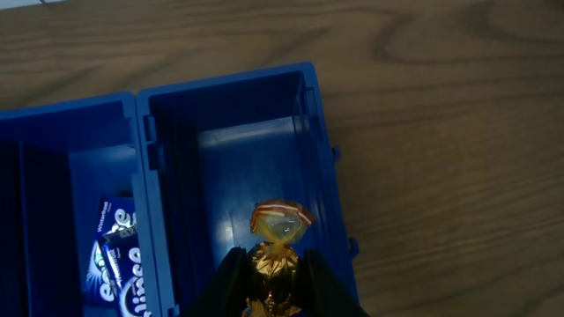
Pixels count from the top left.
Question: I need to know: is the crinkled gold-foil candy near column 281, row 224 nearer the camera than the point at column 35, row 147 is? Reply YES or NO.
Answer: YES.

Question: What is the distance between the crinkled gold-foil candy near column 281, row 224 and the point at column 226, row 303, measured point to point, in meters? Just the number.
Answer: 0.032

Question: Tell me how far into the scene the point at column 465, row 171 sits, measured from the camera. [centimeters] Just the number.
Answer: 24.0

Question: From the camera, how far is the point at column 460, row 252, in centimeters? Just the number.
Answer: 23.0

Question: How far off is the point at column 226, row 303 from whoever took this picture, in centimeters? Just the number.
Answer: 6.1

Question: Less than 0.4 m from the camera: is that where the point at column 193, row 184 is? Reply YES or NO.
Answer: YES.

